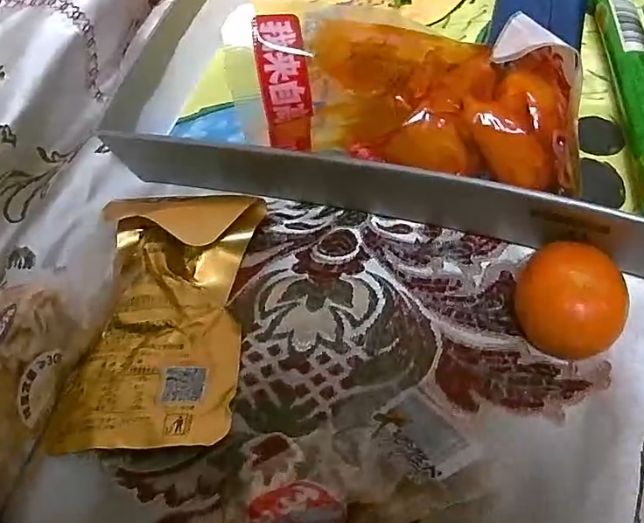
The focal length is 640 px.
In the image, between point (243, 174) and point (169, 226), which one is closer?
point (169, 226)

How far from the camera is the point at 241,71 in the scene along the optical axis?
18.9 centimetres

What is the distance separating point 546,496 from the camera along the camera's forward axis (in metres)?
0.149

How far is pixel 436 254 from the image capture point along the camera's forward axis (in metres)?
0.210

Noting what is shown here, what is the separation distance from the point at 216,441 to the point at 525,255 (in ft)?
0.368

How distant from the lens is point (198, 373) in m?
0.188

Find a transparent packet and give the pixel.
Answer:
(291, 521)

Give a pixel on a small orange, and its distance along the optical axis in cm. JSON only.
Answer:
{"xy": [571, 300], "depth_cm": 17.3}

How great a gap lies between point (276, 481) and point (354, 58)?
124 millimetres

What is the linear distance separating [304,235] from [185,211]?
41 mm

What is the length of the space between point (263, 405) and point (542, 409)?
0.078 metres

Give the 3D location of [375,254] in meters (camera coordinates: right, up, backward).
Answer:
(0.017, 0.003, -0.212)

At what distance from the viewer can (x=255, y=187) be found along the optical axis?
0.241 metres

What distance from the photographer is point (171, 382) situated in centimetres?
18.6

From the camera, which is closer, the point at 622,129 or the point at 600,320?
the point at 600,320

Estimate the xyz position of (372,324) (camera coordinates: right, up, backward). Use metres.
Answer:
(0.015, -0.018, -0.192)

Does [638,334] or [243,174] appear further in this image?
[243,174]

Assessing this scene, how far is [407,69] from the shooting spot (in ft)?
0.657

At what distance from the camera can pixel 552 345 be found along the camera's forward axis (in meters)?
0.176
